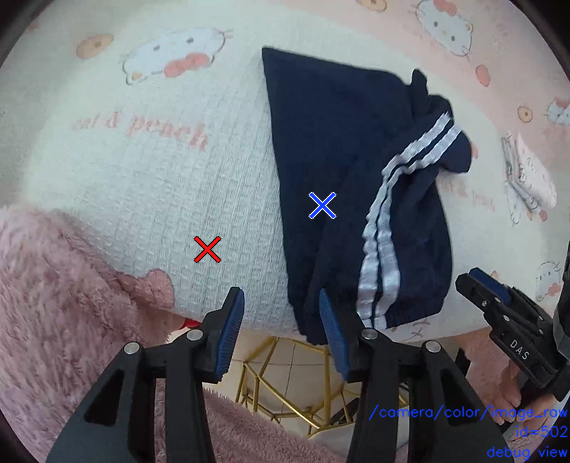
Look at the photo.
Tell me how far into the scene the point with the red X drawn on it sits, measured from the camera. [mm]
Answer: about 148 millimetres
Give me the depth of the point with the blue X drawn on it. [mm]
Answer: about 155 millimetres
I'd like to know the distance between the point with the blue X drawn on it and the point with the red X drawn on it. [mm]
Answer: about 88 millimetres
